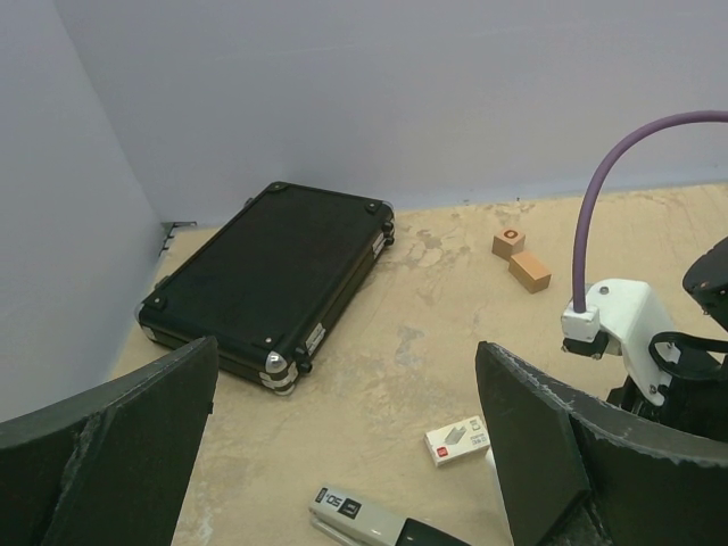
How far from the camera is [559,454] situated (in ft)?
0.28

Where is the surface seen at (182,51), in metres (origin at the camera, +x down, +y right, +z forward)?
(-0.293, -0.246, 0.572)

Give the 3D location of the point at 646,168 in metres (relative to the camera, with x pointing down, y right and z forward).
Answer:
(-0.170, 0.434, 0.691)

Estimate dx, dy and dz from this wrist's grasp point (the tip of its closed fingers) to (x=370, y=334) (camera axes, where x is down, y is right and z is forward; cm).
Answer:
(4.4, 0.7, 37.4)

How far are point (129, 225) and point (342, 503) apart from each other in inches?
20.40

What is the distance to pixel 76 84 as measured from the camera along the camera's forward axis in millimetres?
562

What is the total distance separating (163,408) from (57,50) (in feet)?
2.04

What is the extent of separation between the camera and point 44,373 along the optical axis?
0.47m

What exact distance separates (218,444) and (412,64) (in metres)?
0.52

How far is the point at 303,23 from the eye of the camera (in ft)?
1.81

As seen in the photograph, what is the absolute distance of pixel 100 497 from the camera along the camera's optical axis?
0.08m

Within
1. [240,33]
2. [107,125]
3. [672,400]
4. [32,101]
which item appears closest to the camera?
[672,400]

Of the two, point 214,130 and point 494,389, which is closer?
point 494,389

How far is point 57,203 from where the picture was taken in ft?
1.68

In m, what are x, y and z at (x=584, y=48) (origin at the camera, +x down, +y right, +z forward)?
(-0.300, 0.280, 0.576)

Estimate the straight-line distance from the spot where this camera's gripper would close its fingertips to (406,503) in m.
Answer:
0.29

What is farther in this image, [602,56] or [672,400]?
[602,56]

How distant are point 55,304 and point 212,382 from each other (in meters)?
0.47

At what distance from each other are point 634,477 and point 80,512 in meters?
0.09

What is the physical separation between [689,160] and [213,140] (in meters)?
0.73

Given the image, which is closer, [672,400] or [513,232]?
[672,400]

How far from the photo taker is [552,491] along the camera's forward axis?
9.0cm

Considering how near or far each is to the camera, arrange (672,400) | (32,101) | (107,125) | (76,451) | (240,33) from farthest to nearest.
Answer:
(107,125), (240,33), (32,101), (672,400), (76,451)

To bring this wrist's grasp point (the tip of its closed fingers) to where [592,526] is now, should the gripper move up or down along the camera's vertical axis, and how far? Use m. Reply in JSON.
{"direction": "down", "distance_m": 0.018}

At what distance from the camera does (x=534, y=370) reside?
11.3cm

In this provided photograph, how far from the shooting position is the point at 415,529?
1.049 feet

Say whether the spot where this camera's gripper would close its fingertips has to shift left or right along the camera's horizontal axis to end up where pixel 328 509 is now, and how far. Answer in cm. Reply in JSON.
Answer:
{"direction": "left", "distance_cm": 2.6}
